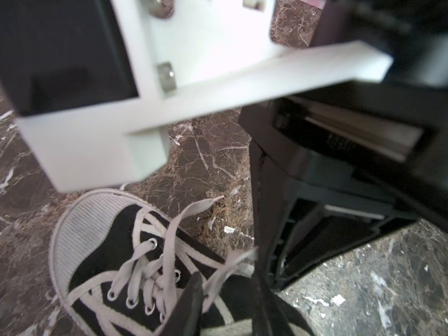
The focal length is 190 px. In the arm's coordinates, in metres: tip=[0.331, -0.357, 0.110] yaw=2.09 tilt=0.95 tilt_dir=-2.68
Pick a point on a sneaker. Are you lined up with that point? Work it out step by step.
Sneaker: pixel (125, 261)
Where the gripper would land, going straight down: (218, 281)
Offset right in the image ≈ -0.073 m
Offset up in the image ≈ 0.014 m
Image right, in the arm's axes = (cos(yaw), sin(yaw)) = (cos(2.09), sin(2.09)) = (-0.496, 0.868)
Image up, in the arm's axes = (-sin(yaw), cos(yaw)) = (-0.868, -0.496)
Move = offset right × image right + offset up × image up = -0.073 × (-0.496, 0.868) + 0.014 × (-0.868, -0.496) = (0.024, -0.070) m
Goal = tip + move = (0.331, -0.357) + (0.024, -0.070) = (0.355, -0.427) m
Distance to move = √(0.024² + (-0.070)²) = 0.074 m
Lined up (within 0.02 m)? 0.074 ≥ 0.02, so no
